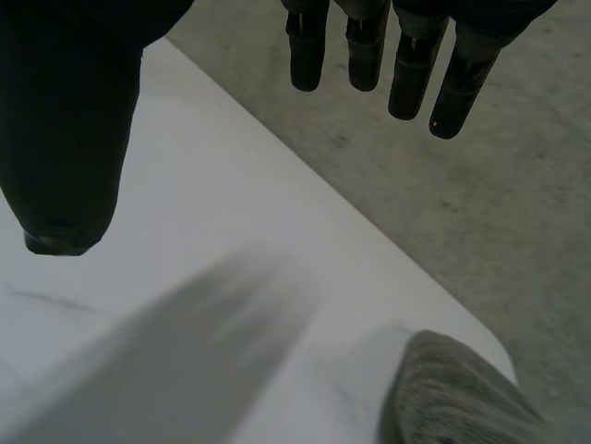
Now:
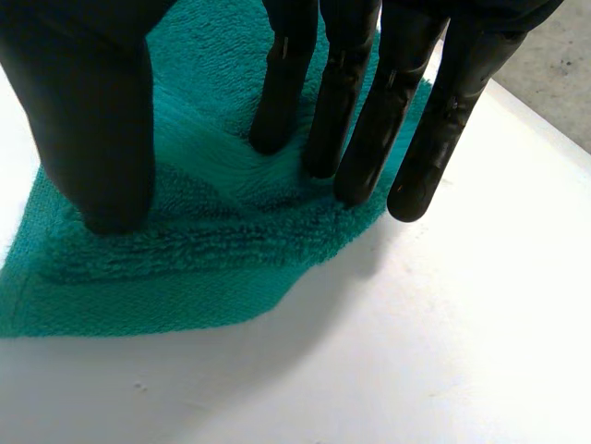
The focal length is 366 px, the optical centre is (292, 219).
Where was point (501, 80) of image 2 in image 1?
[295, 148]
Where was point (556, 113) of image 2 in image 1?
[339, 181]
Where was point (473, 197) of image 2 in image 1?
[120, 321]
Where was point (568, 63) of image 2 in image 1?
[342, 138]
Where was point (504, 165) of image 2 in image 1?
[215, 260]
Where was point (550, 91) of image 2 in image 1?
[332, 161]
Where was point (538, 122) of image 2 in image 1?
[318, 191]
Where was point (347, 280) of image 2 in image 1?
out of view
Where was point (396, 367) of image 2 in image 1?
out of view
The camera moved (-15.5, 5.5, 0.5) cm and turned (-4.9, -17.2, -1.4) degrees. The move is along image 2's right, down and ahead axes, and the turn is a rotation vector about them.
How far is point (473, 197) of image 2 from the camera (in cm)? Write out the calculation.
Match in image 1: (120, 321)
Lens distortion: small
With the camera's turn undone = (120, 321) rotated by (4.9, 17.2, 1.4) degrees = (241, 278)
Disparity in x = 241 - 473 = -232 px
Pixels from centre = 241 - 292 = -51 px
Depth = (focal length * move right - pixels from centre * move ahead) / disparity = (366 * (-15.5) - (-51) * 0.5) / (-232) = (-5673 - (-25.5)) / (-232) = -5647.5 / (-232) = 24.3 cm
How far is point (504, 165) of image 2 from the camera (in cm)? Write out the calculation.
Match in image 1: (215, 260)
Lens distortion: small
With the camera's turn undone = (215, 260) rotated by (4.9, 17.2, 1.4) degrees = (326, 227)
Disparity in x = 326 - 504 = -178 px
Pixels from centre = 326 - 292 = 34 px
Depth = (focal length * move right - pixels from centre * move ahead) / disparity = (366 * (-15.5) - 34 * 0.5) / (-178) = (-5673 - 17) / (-178) = -5690 / (-178) = 32.0 cm
